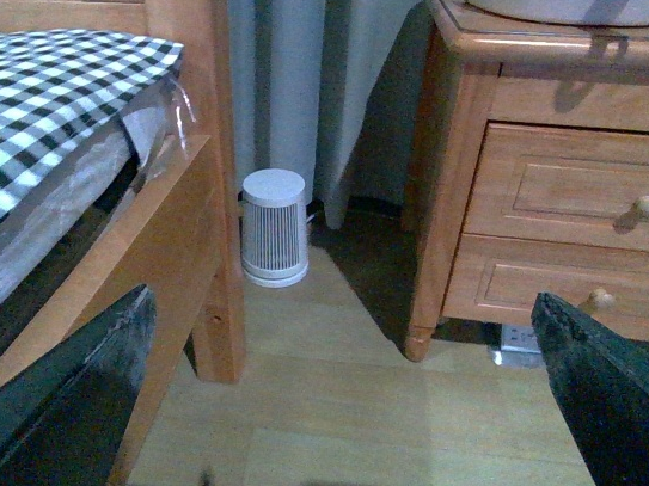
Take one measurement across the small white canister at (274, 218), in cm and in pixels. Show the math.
Actual span: about 22.1 cm
Endpoints: (274, 168), (274, 287)
Span in the image = 287 - 168 = 119 px
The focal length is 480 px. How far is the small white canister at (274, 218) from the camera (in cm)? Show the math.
Distance = focal length * actual span / span in the image = 480 * 22.1 / 119 = 89.1 cm
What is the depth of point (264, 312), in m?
0.842
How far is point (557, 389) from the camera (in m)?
0.094
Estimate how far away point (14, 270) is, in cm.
24.8
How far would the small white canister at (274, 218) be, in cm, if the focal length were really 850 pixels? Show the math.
Distance = focal length * actual span / span in the image = 850 * 22.1 / 119 = 157.9 cm
